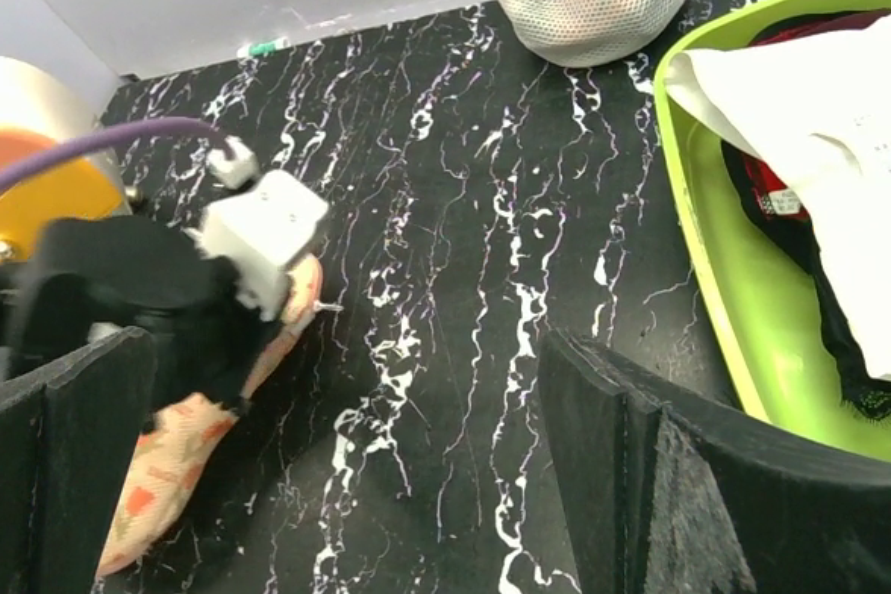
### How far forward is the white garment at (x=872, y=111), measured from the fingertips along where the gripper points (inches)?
about 7.5 in

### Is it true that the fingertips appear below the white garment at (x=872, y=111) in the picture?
yes

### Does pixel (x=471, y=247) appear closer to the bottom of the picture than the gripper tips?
no

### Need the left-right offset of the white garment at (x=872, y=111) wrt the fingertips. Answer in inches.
right: 10.6 in

